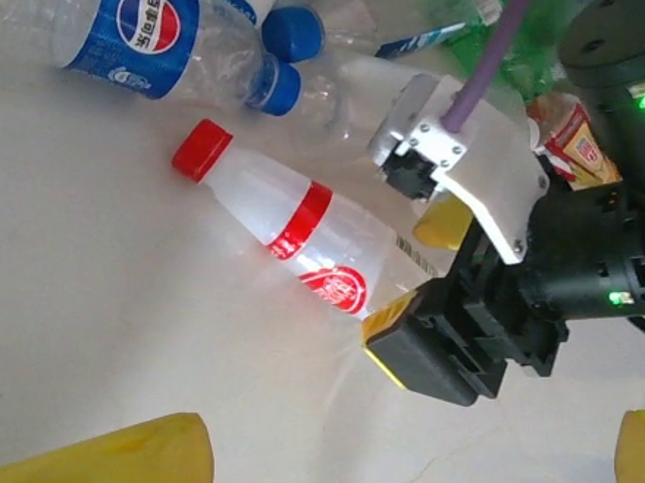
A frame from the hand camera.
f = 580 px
Which of the cap at (204, 146) or the green bottle at (528, 66) would come nearer the other if slid leftward in the camera's view?
Answer: The green bottle
For the green bottle at (528, 66) to be deleted by the crop, which half of the frame should be trimmed off, right or left?
Answer: Right
If the camera faces along -z, as in OpenGL, which would have the smaller z coordinate, the green bottle at (528, 66) or the cap at (204, 146)?
Answer: The green bottle
Suppose the image is cut down the middle and the two halves trade places. Would the cap at (204, 146) then sit in the right-hand half?
Answer: Yes
